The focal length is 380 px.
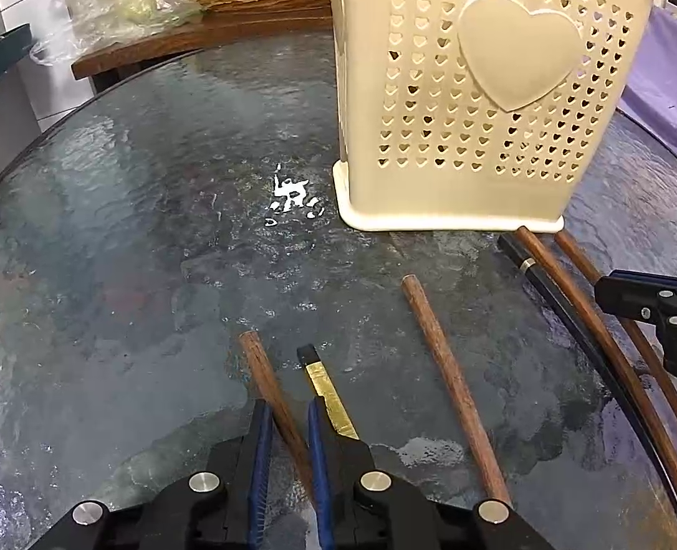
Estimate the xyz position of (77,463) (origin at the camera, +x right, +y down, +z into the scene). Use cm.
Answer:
(-9.8, 7.0, 10.6)

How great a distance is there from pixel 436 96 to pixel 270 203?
106 millimetres

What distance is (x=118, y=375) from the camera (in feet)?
0.437

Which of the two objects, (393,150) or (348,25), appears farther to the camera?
(393,150)

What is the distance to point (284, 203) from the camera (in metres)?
0.203

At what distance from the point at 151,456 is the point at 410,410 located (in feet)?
0.314

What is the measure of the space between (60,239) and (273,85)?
0.234 metres

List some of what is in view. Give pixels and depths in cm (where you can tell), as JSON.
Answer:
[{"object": "gold-banded black chopstick", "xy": [325, 391]}, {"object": "brown chopstick", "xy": [259, 360], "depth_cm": 13.8}]

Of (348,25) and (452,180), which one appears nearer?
(348,25)

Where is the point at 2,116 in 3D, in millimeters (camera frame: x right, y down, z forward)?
(-647, -344, 489)

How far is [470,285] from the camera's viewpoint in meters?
0.171

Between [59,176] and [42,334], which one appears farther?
[59,176]

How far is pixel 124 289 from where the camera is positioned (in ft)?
0.533

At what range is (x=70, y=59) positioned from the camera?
51.2 cm

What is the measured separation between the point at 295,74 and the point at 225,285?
0.274m

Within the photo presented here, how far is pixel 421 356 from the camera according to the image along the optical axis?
0.145 meters

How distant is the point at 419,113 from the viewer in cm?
14.2

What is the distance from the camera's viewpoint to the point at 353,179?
0.567ft
